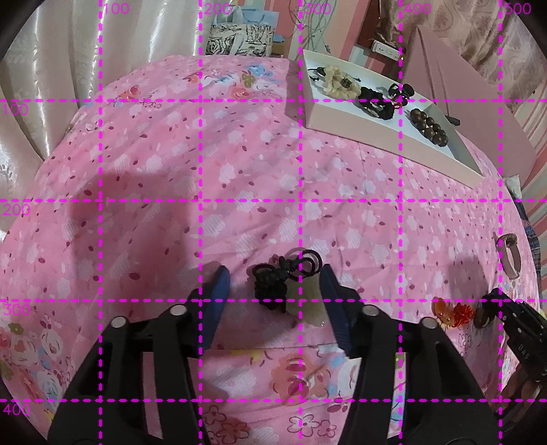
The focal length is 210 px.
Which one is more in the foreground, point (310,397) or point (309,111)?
Of point (310,397) and point (309,111), nearest the camera position is point (310,397).
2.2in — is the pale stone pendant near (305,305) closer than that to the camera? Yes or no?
No.
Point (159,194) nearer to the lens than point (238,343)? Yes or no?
No.
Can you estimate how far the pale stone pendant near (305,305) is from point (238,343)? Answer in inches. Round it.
Taking depth into account, point (238,343) and the pale stone pendant near (305,305) are 2in apart.
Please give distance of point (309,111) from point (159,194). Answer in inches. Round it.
The direct distance between point (309,111) and point (159,194) works out to 7in.
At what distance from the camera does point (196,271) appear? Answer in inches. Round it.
Point (196,271) appears at a camera distance of 5in.
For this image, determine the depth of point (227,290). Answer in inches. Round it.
From the lens, point (227,290) is about 4in away.
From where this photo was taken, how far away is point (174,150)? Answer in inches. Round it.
Measured from the camera, point (174,150) is 6in away.
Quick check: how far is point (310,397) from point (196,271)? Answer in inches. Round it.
Measured point to point, point (310,397) and point (196,271) are 4in apart.
